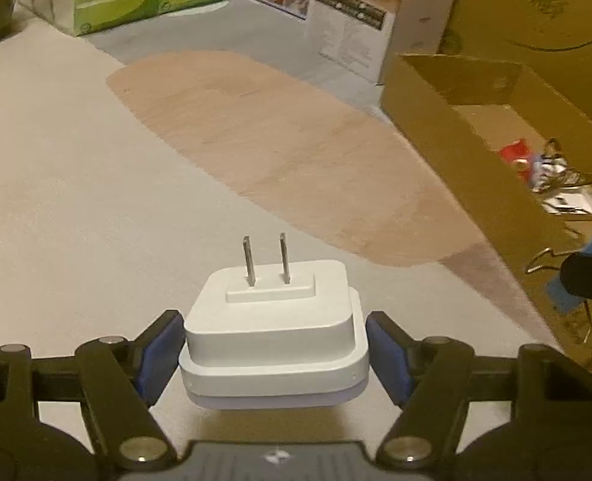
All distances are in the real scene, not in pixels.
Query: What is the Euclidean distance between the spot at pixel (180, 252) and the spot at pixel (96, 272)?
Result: 5.7 cm
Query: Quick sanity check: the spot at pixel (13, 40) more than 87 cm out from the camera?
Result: nope
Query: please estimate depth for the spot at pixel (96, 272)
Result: 26.6 cm
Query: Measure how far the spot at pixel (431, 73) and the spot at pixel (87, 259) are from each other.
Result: 39.1 cm
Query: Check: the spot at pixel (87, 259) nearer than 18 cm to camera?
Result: nope
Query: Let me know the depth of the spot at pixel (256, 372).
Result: 12.9 cm
